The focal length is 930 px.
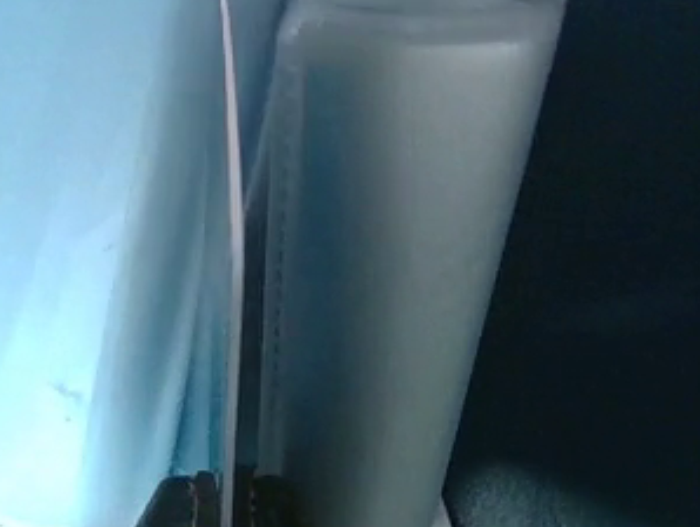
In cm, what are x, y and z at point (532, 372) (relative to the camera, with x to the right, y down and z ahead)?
(2.1, 1.2, 11.2)

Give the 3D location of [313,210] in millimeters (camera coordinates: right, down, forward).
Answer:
(-4, -6, 102)

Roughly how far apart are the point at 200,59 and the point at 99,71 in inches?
0.48

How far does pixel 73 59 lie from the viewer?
0.336 ft

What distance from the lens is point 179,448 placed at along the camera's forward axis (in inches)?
4.86

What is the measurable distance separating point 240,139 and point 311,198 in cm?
1.1

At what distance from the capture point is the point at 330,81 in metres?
0.097

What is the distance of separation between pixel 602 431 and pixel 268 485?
0.139 ft

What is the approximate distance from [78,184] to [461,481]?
0.060 m

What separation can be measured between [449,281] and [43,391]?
5.6 cm

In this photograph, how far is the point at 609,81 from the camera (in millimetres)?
99

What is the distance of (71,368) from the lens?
0.383ft

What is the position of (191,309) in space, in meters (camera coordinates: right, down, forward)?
(-0.020, 0.006, 0.117)

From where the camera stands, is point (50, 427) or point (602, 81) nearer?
point (602, 81)

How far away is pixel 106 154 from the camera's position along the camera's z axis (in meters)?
0.105

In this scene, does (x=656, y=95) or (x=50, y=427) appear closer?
(x=656, y=95)

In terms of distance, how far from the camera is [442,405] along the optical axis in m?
0.109

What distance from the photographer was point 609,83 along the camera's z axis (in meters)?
0.099

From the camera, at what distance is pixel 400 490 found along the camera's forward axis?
111 mm
